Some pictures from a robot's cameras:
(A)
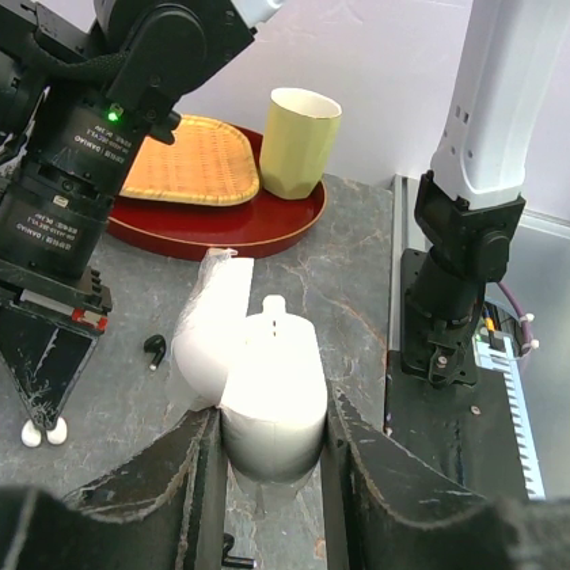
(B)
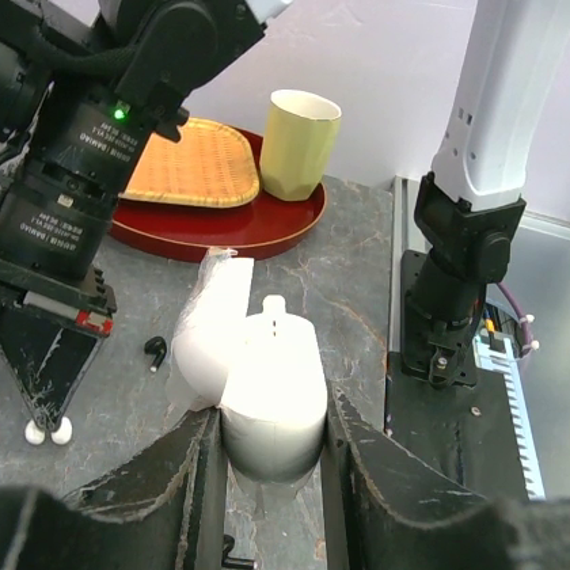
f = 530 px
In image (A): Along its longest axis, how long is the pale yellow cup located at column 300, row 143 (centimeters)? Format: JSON {"result_cm": 12.8}
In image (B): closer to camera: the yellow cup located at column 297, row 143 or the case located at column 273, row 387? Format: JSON {"result": "case"}
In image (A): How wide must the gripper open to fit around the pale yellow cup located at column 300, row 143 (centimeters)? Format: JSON {"result_cm": 7.9}
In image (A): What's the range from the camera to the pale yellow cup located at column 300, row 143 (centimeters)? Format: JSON {"result_cm": 59.9}
